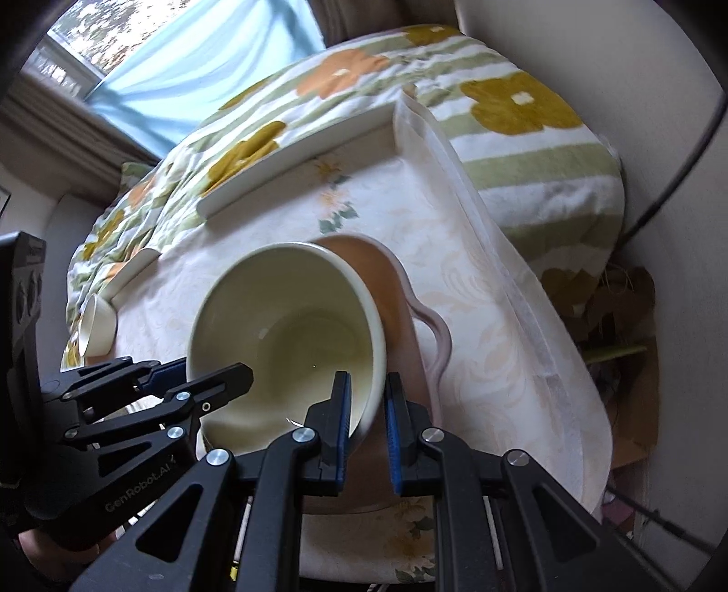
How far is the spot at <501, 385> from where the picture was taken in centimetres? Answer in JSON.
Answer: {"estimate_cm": 15.1}
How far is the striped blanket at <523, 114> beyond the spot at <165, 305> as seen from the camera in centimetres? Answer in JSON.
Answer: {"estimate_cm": 9.6}
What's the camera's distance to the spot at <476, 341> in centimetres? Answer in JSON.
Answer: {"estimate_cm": 16.4}
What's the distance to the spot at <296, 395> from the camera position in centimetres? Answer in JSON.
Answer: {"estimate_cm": 15.5}
